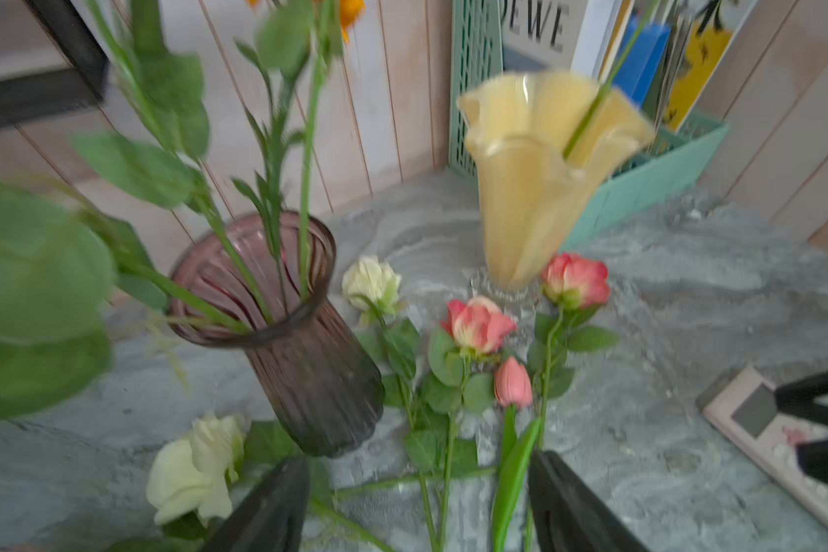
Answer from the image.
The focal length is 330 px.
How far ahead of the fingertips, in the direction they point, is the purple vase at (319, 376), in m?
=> about 0.122 m
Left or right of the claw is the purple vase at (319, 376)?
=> left
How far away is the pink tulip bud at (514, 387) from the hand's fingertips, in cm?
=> about 25.2 cm
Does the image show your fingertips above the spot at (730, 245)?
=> no
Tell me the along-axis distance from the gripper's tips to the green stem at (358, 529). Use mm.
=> about 100 mm
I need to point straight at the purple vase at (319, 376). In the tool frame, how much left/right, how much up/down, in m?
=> left 0.071 m, down 0.082 m
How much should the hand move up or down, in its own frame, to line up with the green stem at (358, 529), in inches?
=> down 8.7 in
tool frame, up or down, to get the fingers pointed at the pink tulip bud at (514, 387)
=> down
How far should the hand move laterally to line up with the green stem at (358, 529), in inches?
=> left 2.0 in
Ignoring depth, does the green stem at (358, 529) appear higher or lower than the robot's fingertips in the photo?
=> lower
